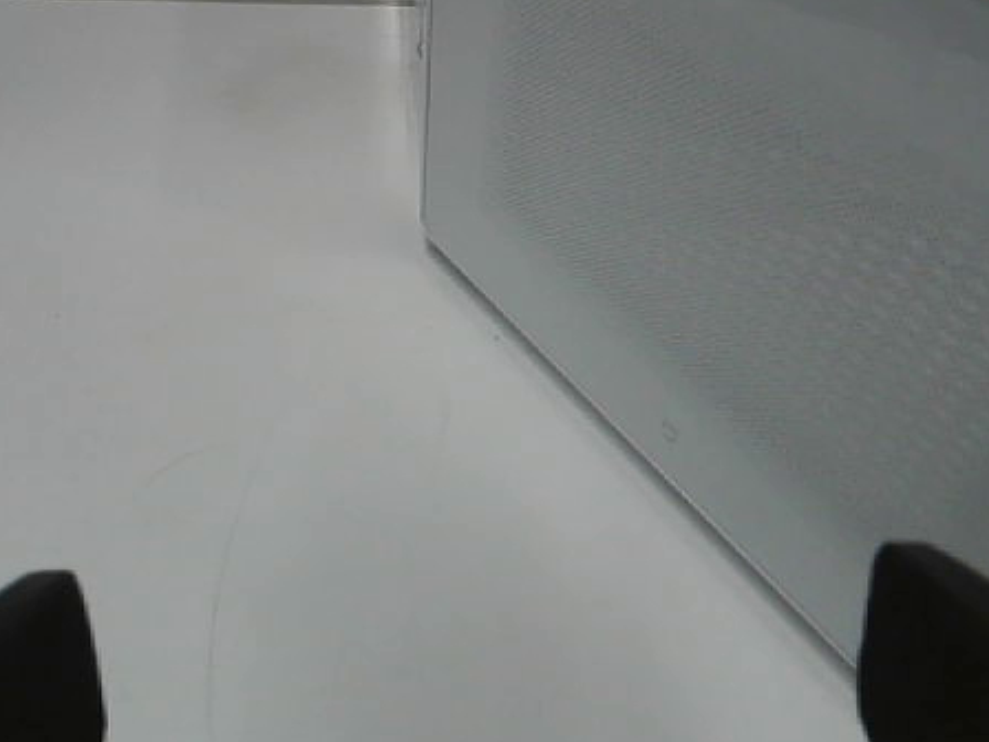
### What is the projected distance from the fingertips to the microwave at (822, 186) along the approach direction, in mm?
roughly 216 millimeters

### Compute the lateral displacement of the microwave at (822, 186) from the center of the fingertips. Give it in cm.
right by 10.3 centimeters

